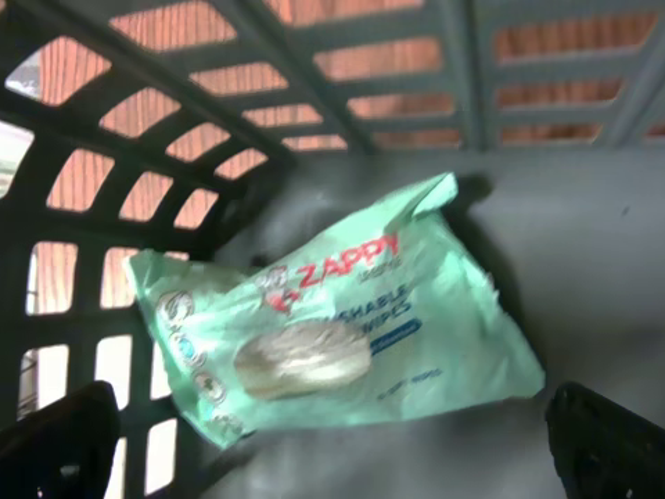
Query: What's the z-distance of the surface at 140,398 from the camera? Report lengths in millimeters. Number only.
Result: 158
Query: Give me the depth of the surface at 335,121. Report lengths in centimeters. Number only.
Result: 12.8
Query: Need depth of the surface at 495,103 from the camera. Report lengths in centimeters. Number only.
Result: 10.9
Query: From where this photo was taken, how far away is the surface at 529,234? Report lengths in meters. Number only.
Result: 0.147
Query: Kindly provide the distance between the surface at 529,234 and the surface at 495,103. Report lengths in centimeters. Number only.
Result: 5.5
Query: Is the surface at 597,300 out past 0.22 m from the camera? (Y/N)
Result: N
